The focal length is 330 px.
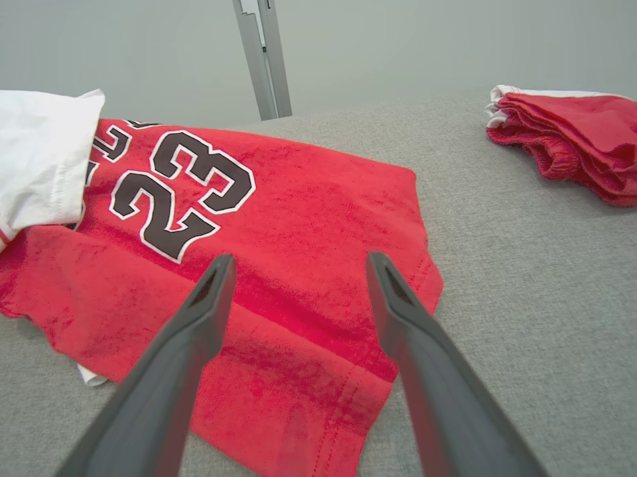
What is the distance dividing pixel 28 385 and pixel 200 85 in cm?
66.1

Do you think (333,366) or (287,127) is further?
(287,127)

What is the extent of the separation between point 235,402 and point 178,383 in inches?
4.37

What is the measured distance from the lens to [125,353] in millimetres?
175

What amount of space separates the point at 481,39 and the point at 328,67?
31.1 centimetres

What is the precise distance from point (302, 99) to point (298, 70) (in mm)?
62

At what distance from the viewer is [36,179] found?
0.679 feet

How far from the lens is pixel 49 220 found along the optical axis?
0.21 m

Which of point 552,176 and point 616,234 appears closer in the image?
point 616,234

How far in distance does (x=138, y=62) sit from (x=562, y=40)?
87.4cm

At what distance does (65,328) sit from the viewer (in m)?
0.18

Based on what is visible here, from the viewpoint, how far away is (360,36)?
65.6 cm

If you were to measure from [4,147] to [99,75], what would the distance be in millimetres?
579

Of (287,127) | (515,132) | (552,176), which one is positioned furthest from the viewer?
(287,127)

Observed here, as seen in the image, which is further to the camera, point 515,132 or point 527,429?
point 515,132

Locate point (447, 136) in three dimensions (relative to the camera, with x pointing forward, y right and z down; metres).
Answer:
(0.342, 0.130, -0.104)

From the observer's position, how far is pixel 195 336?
0.245 ft

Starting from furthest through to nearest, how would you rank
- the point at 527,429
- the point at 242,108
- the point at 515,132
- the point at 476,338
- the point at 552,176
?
the point at 242,108 > the point at 515,132 > the point at 552,176 > the point at 476,338 > the point at 527,429

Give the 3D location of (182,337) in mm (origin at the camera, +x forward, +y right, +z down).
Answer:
(73, -31, 23)

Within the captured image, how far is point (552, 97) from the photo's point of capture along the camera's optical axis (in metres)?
0.32

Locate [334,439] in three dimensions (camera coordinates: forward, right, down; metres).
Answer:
(0.152, 0.007, 0.094)

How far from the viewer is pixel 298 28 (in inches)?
25.20

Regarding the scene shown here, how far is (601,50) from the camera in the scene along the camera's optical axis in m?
0.69
